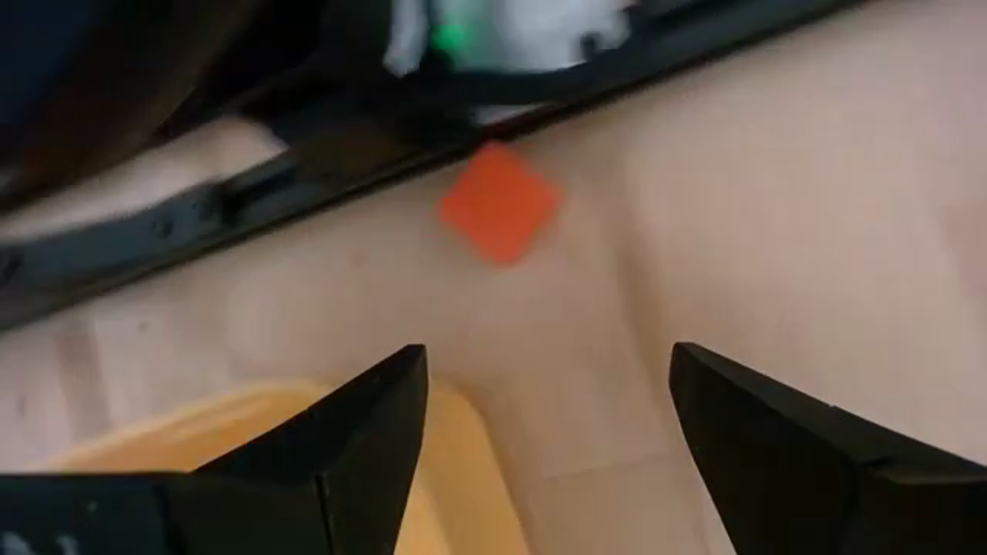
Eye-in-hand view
How far should the jaws open to grab the red-orange block? Round it. Reply in plain English.
=> From the image, the width of the red-orange block is estimated at 3 centimeters.
Quick one: depth of the red-orange block? Round it. Reply in plain English.
=> In this image, the depth of the red-orange block is roughly 17 centimeters.
